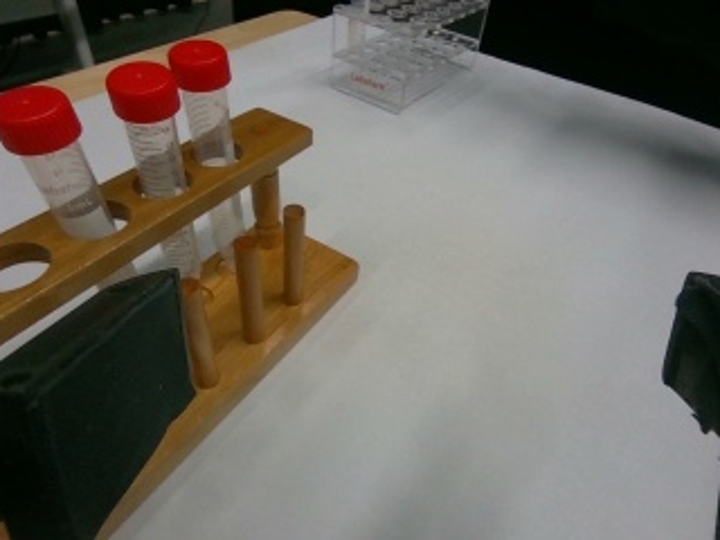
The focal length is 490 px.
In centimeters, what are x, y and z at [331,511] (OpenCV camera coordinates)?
(-1.1, 9.5, 19.3)

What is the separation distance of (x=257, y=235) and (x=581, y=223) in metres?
0.227

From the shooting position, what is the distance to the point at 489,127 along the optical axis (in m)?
0.442

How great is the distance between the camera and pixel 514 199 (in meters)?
0.360

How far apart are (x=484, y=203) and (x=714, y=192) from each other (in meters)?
0.204

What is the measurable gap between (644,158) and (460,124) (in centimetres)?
16.5

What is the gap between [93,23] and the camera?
209.3 cm

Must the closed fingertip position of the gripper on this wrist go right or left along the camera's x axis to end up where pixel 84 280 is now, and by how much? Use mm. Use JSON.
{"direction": "left", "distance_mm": 104}

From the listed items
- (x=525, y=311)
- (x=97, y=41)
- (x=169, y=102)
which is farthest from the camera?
(x=97, y=41)

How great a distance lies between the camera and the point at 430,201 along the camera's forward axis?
35.0 cm

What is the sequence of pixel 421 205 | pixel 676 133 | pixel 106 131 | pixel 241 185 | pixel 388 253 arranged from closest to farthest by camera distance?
pixel 241 185 → pixel 388 253 → pixel 421 205 → pixel 106 131 → pixel 676 133

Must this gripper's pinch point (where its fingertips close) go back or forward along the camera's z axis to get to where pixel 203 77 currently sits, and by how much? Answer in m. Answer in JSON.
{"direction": "forward", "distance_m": 0.063}

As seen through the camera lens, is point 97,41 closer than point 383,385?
No

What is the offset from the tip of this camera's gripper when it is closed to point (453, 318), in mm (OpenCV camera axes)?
(38, 19, 158)

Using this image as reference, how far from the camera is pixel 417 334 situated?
261 mm

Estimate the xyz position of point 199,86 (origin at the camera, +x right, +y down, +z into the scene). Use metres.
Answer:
(-0.058, -0.066, 0.178)

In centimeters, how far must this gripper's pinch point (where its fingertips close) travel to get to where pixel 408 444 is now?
12.4

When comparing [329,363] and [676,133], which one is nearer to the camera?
[329,363]

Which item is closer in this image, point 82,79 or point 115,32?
point 82,79

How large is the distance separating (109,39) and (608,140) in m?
2.204

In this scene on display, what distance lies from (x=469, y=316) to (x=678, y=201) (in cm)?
22.9

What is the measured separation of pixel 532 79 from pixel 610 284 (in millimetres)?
320

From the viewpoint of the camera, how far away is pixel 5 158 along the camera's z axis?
34.5cm

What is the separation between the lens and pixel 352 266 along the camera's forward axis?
0.894 ft

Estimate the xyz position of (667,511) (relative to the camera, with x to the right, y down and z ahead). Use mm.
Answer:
(129, 102, 198)

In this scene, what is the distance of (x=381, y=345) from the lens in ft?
0.833

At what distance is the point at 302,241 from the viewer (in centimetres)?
22.3
